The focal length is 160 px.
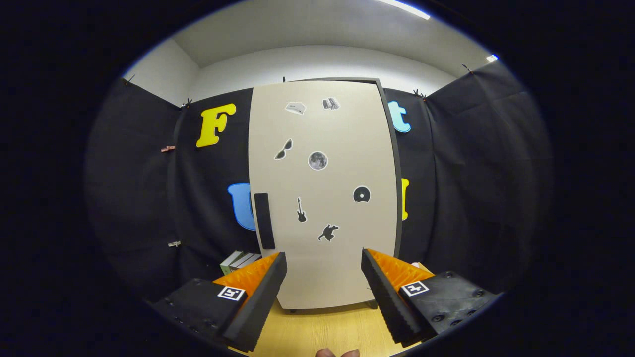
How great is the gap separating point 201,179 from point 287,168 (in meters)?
0.78

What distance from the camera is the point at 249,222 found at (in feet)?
2.59

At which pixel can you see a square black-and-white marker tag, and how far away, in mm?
(231, 293), 64 mm

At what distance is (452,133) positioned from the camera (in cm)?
78.2

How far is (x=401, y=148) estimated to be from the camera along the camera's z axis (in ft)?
3.17

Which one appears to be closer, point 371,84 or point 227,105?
point 371,84

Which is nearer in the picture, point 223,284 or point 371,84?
point 223,284

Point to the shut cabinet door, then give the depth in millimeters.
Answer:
(322,198), 336 millimeters

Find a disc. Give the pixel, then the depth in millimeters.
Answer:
(361, 194), 337 millimeters

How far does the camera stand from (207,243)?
76.0 centimetres

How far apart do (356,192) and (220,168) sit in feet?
2.60

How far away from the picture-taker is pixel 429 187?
98.9 centimetres

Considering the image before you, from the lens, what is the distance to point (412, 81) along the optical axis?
994 mm

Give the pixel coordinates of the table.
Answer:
(322,329)

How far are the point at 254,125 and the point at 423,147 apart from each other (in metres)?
1.11

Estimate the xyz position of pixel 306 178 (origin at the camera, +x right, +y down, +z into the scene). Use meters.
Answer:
(-0.031, -0.015, 0.336)

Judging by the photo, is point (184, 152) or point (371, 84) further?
point (184, 152)

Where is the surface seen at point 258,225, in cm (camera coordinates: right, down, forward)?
(-13.4, 10.0, 31.9)

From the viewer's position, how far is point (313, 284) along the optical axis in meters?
0.33

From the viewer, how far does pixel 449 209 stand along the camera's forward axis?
867 millimetres

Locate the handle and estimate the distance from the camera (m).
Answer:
(264,220), 0.319 m

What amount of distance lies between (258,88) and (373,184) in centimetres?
39.9

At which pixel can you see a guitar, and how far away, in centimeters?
[300,212], 33.5 centimeters
